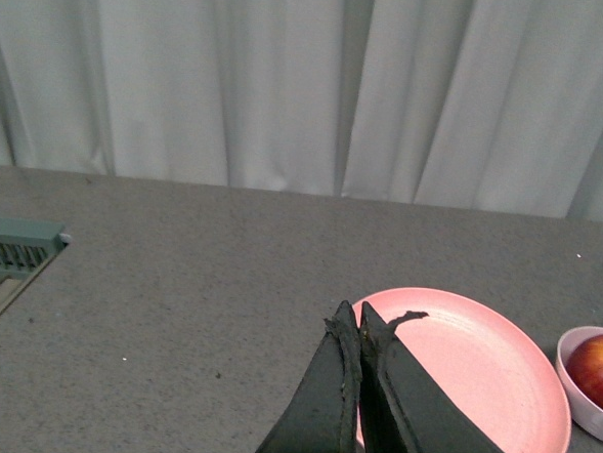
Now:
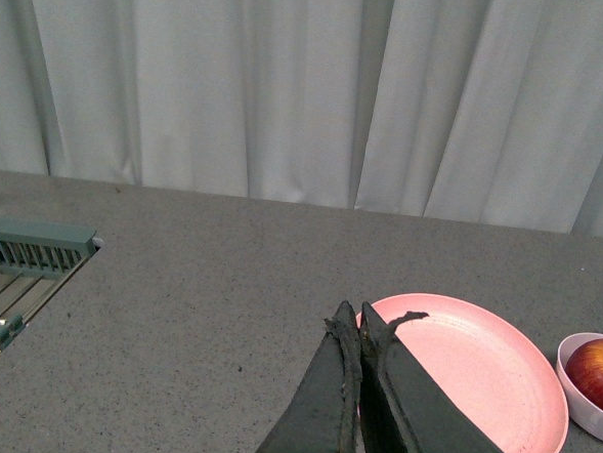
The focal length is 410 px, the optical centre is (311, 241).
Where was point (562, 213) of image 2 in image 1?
[557, 198]
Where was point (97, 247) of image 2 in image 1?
[65, 244]
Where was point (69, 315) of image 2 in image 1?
[31, 320]
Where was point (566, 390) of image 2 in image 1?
[567, 390]
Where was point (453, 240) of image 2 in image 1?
[444, 228]
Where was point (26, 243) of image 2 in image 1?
out of view
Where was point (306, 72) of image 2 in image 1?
[286, 50]
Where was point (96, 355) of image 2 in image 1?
[61, 364]
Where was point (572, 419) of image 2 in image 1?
[574, 421]
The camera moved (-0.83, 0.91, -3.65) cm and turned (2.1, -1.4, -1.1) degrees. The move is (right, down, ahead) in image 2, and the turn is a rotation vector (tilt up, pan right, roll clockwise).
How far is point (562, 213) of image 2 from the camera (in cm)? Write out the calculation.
Match in image 1: (557, 198)
Lens distortion: small
Without the rotation = (557, 198) rotated by (-2.1, 1.4, 1.1) degrees = (571, 217)
Disparity in x = 571 − 562 = 9 px, too small to triangulate
Estimated depth ≈ 71.0 cm
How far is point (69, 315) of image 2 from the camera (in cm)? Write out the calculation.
Match in image 1: (31, 320)
Lens distortion: small
Without the rotation = (31, 320) rotated by (-2.1, 1.4, 1.1) degrees = (42, 329)
Disparity in x = 42 − 69 = -27 px
Pixels from centre = 42 − 311 = -269 px
Depth = (focal length × move right − pixels from centre × move ahead) / disparity = (410 × (-0.83) − (-269) × (-3.65)) / (-27) = (-340.3 − 981.85) / (-27) = -1322.15 / (-27) = 49.0 cm
